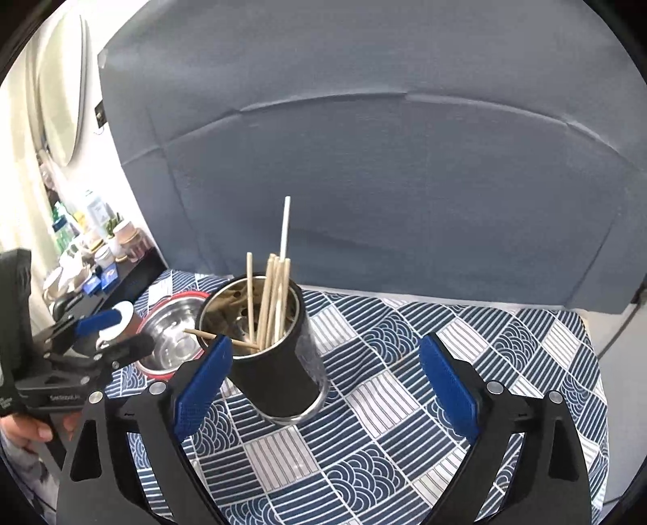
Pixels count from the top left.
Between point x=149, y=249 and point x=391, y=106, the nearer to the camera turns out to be point x=391, y=106.
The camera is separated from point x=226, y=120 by 286 mm.
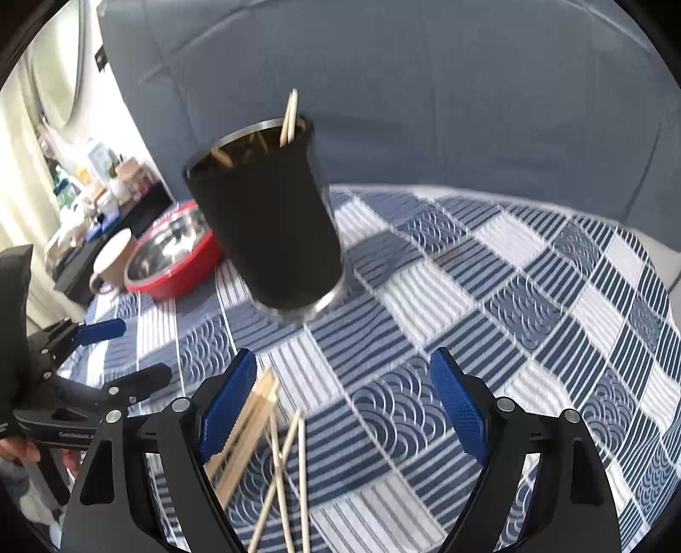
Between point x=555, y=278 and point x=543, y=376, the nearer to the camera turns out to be point x=543, y=376.
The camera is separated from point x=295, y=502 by 146 mm.
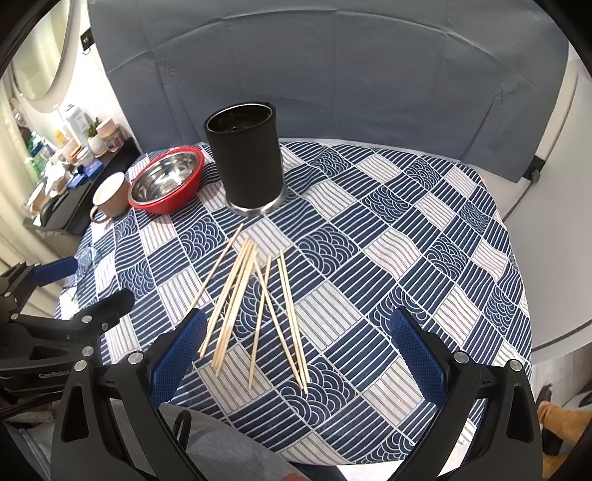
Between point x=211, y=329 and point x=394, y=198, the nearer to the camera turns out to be point x=211, y=329.
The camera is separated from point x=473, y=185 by 413 mm.
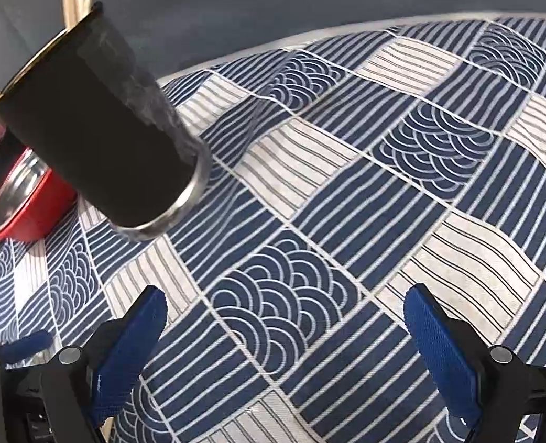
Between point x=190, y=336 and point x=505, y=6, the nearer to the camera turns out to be point x=190, y=336.
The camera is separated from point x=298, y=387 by 159 mm.
